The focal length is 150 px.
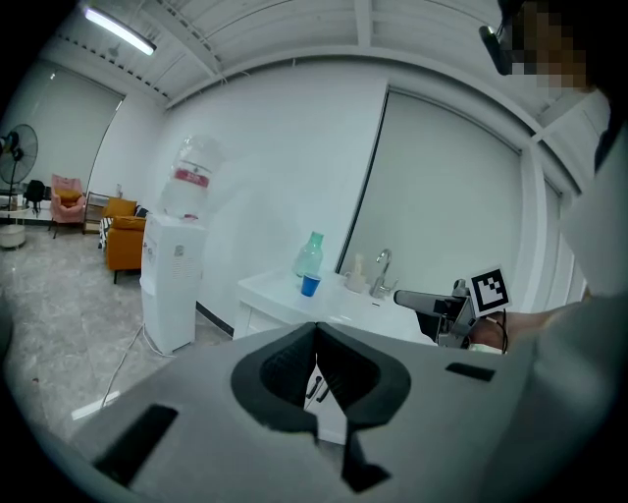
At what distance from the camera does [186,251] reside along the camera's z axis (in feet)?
2.194

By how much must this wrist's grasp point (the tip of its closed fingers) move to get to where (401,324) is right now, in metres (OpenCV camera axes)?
(0.331, 0.233, 0.382)

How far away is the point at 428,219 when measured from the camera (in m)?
0.865

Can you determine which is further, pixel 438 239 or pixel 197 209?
pixel 438 239

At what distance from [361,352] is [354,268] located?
0.742 m

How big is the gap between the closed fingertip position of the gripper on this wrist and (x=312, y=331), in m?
0.018

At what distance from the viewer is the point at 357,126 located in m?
0.810

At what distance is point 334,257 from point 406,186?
28.93 inches

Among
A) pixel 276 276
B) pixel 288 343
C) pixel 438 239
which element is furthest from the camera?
pixel 438 239

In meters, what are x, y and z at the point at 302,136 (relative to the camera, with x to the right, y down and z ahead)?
(-0.084, -0.823, 0.904)

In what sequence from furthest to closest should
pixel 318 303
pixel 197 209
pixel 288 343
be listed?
1. pixel 197 209
2. pixel 318 303
3. pixel 288 343

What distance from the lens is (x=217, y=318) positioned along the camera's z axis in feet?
3.596

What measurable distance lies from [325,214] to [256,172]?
633 mm

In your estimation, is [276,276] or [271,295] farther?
[276,276]

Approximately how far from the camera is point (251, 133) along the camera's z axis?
3.347 feet

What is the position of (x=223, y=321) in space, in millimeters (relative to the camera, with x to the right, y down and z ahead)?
(-777, 605, 1078)

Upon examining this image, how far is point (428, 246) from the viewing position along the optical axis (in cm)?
86.5

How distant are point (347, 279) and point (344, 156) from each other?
2.463 feet

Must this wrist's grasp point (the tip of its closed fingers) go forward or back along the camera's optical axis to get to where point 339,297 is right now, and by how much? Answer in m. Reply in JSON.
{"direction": "forward", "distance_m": 0.514}

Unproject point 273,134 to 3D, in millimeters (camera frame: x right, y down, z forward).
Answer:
(-323, -918, 965)

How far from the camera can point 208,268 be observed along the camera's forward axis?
1108 millimetres

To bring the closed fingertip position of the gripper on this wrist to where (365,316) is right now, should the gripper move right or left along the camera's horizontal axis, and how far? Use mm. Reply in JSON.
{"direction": "right", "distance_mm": 172}

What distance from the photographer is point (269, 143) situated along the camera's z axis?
3.184 feet

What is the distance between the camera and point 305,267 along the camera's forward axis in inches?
28.83

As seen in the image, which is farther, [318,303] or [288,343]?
[318,303]

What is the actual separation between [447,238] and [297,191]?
1084 millimetres
